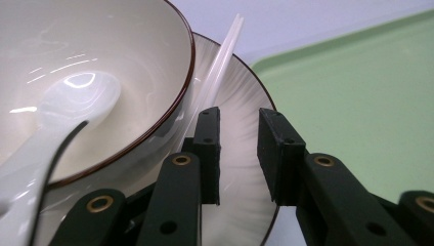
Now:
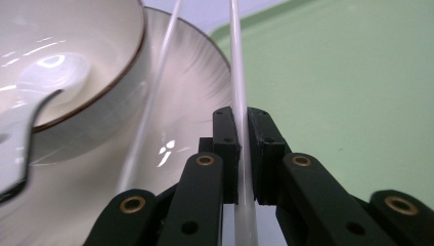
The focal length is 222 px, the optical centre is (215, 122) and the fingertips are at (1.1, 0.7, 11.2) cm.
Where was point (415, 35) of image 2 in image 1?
out of view
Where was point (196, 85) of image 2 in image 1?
[232, 122]
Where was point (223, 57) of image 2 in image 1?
[266, 93]
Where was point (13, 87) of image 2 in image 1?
[34, 109]
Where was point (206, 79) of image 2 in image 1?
[245, 117]
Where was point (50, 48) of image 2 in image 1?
[80, 66]
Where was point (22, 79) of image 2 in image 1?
[45, 99]
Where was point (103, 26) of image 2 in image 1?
[142, 48]
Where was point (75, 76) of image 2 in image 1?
[104, 98]
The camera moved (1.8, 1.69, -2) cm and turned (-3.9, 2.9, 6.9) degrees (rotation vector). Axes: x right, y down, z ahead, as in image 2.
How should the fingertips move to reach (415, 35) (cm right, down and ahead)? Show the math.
In image 1: out of view, so can't triangulate
Depth by eye ≈ 23.5 cm
Right of the camera = (x - centre x) · depth / focal length = (415 - 215) · 23.5 / 222 = 21.2 cm
Down from the camera = (y - centre y) · depth / focal length = (35 - 122) · 23.5 / 222 = -9.2 cm
From the fingertips = (right, down, depth) - fingertips = (21.2, -9.2, 23.5) - (1.1, 0.7, 11.2) = (20.1, -9.9, 12.3) cm
Would closing now pinch that exact spot? no
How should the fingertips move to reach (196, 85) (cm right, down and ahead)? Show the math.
In image 1: (232, 122)
Lens distortion: small
Without the rotation = (232, 122) rotated by (3.9, -2.9, -6.9) degrees = (220, 106)
Disparity in x = 220 - 196 = 24 px
Pixels from centre = 220 - 215 = 5 px
Depth = (focal length · move right - pixels from centre · move ahead) / disparity = (222 · 1.8 - 5 · (-2)) / 24 = (399.6 - (-10)) / 24 = 409.6 / 24 = 17.1 cm
Right of the camera = (x - centre x) · depth / focal length = (196 - 215) · 17.1 / 222 = -1.5 cm
Down from the camera = (y - centre y) · depth / focal length = (85 - 122) · 17.1 / 222 = -2.9 cm
From the fingertips = (right, down, depth) - fingertips = (-1.5, -2.9, 17.1) - (1.1, 0.7, 11.2) = (-2.6, -3.6, 5.9) cm
Would closing now pinch that exact spot? no
